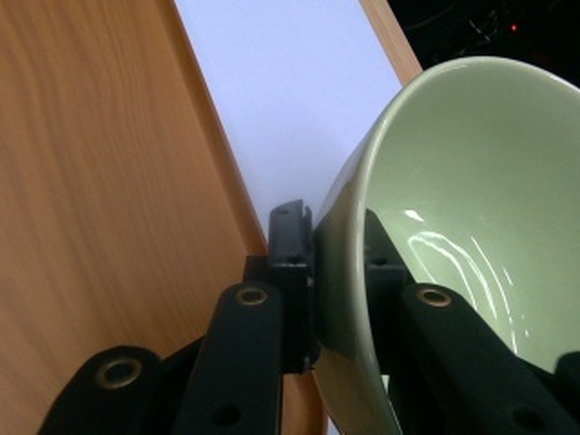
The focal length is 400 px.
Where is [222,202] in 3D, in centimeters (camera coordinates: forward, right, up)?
(22.8, -3.9, 0.9)

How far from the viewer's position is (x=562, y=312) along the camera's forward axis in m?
0.131

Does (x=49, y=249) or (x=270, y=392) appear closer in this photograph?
(x=270, y=392)

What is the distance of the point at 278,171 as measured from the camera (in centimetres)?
26.4

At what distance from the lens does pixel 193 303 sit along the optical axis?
0.646 feet

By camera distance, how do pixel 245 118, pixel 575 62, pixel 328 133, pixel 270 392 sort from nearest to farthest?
1. pixel 270 392
2. pixel 245 118
3. pixel 328 133
4. pixel 575 62

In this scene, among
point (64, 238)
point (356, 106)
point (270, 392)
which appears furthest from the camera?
point (356, 106)

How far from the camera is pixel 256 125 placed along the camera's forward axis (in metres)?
0.268

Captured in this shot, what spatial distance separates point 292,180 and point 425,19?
1552 millimetres

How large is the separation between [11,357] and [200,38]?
0.220 metres

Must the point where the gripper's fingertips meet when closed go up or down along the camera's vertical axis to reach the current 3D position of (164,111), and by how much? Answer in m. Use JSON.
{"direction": "up", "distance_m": 0.069}

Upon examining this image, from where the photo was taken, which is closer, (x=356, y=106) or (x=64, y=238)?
(x=64, y=238)

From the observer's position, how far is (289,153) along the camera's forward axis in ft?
0.905

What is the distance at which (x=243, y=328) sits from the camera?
0.064 meters

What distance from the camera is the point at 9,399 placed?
14.5 cm

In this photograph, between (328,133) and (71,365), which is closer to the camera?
(71,365)

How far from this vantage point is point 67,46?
8.30 inches

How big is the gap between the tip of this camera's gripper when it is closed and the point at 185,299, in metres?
0.107

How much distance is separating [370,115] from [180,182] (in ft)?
0.649

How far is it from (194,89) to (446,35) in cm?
157.9

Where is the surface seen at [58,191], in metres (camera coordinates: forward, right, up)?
(0.181, -0.108, 0.012)

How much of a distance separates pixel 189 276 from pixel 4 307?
0.079m

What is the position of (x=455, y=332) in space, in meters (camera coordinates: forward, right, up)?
(0.061, 0.026, -0.018)

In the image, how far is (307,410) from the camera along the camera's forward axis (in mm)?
206

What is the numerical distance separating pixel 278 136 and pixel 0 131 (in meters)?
0.160

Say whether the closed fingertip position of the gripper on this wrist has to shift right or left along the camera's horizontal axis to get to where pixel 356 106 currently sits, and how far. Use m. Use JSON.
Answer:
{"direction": "right", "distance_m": 0.051}

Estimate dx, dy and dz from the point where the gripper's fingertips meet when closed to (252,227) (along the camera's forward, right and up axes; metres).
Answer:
(0.114, -0.027, 0.001)
